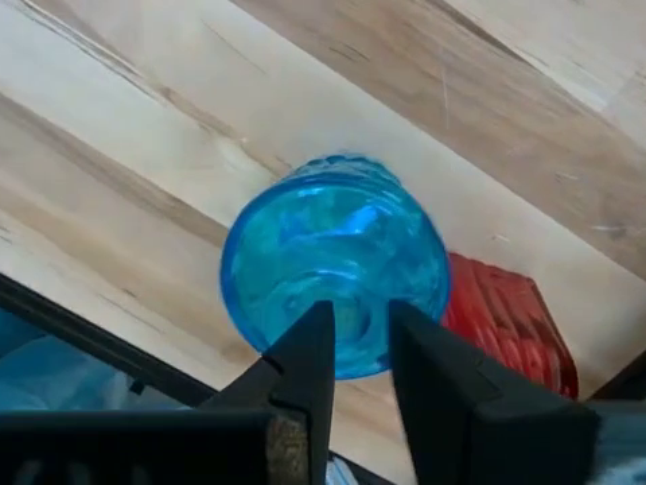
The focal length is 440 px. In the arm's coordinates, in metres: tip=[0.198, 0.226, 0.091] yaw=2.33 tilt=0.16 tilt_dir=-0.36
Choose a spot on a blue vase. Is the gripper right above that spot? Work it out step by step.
Blue vase: pixel (333, 240)
Spot straight below the gripper: (366, 299)
Error right in the picture ≈ -0.010 m
Error up in the picture ≈ 0.014 m
Picture right, in the arm's axes = (cos(yaw), sin(yaw)) = (cos(2.33), sin(2.33)) = (-0.688, 0.725)
Picture up, in the arm's axes = (-sin(yaw), cos(yaw)) = (-0.725, -0.688)
Move = error right × picture right + error up × picture up = -0.010 × (-0.688, 0.725) + 0.014 × (-0.725, -0.688) = (-0.003, -0.017) m
New position = tip + move = (0.198, 0.226) + (-0.003, -0.017) = (0.195, 0.209) m
Length of the move = √((-0.003)² + (-0.017)²) = 0.017 m
Lined up (within 0.02 m)? 0.017 < 0.02, so yes
